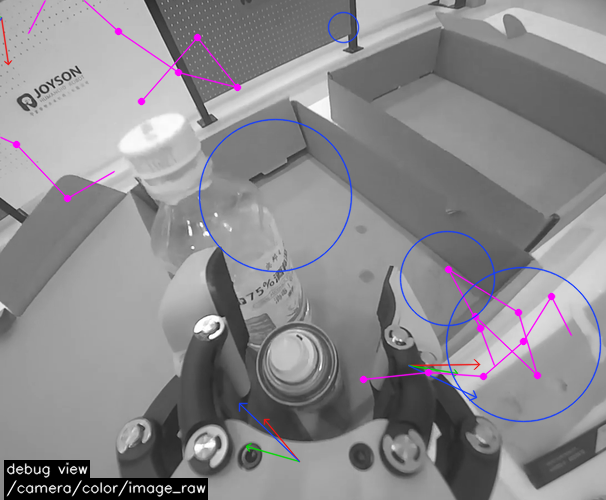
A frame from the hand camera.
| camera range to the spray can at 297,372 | 12 centimeters |
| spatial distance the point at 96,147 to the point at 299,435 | 232 centimeters |
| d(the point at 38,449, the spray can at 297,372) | 26 centimeters |
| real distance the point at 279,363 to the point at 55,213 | 30 centimeters |
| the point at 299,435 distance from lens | 19 centimeters |
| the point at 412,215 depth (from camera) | 26 centimeters |
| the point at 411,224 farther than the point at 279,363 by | 15 centimeters |
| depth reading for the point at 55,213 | 27 centimeters |
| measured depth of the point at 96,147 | 182 centimeters |
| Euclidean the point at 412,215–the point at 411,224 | 1 centimeter |
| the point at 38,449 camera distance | 20 centimeters |
